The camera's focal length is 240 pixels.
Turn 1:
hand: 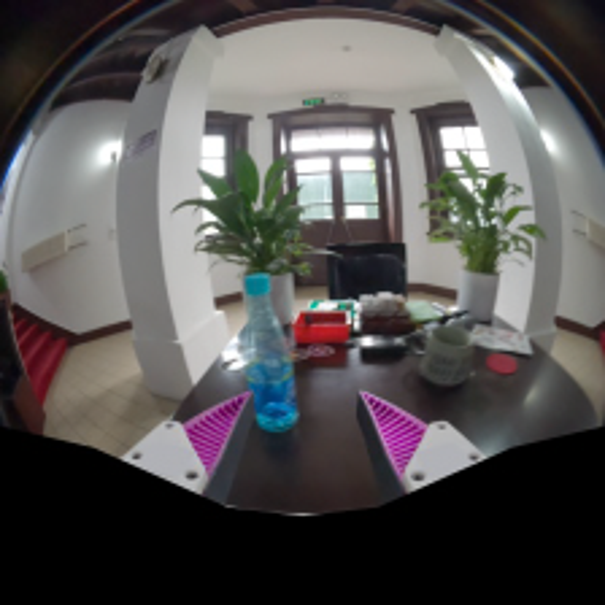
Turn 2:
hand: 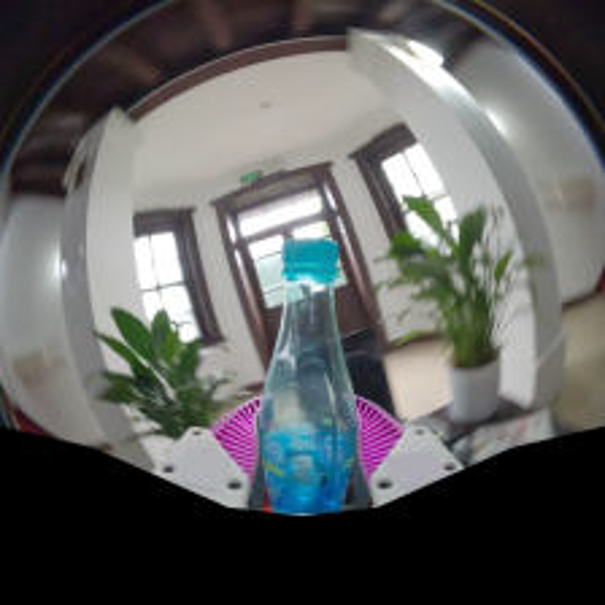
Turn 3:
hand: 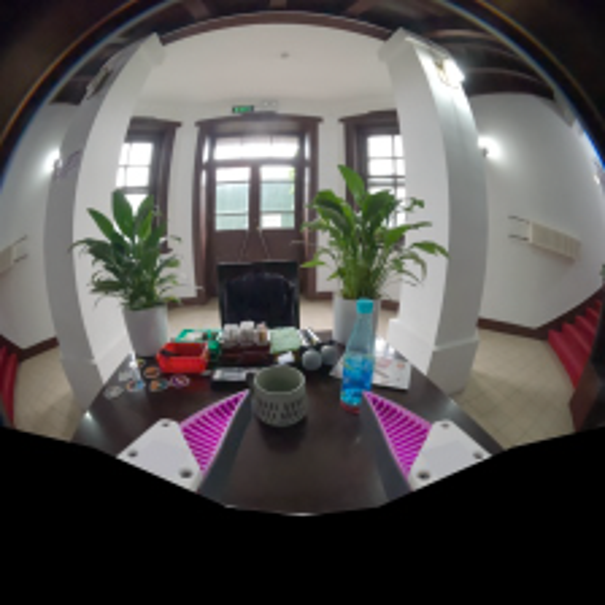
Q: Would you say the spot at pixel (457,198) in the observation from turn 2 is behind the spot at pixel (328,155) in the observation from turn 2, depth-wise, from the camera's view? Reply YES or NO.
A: NO.
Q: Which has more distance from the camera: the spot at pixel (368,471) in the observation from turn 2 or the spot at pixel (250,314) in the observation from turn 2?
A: The spot at pixel (250,314) in the observation from turn 2.
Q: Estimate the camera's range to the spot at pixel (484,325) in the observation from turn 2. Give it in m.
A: About 0.47 m.
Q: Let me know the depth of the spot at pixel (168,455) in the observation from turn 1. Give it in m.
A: About 0.06 m.
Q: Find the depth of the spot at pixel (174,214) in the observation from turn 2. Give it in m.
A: About 3.42 m.
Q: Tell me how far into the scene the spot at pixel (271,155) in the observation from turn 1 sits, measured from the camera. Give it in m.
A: About 3.68 m.
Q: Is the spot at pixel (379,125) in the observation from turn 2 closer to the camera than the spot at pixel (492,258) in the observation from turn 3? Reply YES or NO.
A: NO.
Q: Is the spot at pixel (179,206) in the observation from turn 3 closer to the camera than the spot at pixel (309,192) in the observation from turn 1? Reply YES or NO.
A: YES.
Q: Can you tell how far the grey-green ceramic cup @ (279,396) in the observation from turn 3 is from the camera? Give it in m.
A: About 0.38 m.
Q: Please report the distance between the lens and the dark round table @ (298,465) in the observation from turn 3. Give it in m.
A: About 0.32 m.
